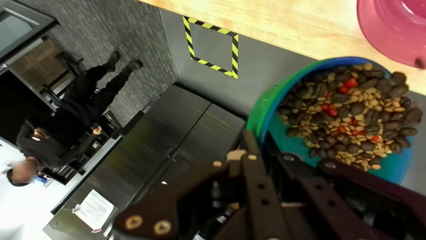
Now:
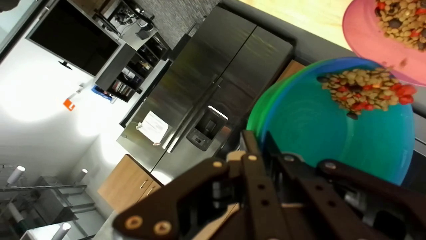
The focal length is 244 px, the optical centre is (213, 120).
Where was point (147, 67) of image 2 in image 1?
[95, 145]
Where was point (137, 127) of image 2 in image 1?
[74, 210]
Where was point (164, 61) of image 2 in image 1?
[114, 140]
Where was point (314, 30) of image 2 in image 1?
[299, 48]
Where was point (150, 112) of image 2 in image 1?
[93, 190]
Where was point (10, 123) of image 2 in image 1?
out of view
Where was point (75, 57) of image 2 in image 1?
[8, 132]
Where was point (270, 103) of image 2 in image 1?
moved
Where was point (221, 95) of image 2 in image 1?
[176, 171]
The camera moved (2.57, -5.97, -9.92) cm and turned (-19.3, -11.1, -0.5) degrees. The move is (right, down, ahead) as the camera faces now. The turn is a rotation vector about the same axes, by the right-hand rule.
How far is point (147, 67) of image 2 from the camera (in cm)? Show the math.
In image 1: (95, 145)
Lens distortion: small
With the camera's turn undone = (95, 145) rotated by (19.3, 11.1, 0.5) degrees = (147, 62)
Disparity in y = 62 − 67 = -5 px, too small to triangulate
Depth by eye ≈ 410.1 cm
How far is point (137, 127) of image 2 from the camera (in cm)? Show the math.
In image 1: (74, 210)
Lens distortion: small
With the camera's turn undone = (74, 210) rotated by (19.3, 11.1, 0.5) degrees = (137, 119)
Disparity in y = 119 − 127 = -8 px, too small to triangulate
Depth by eye ≈ 256.1 cm
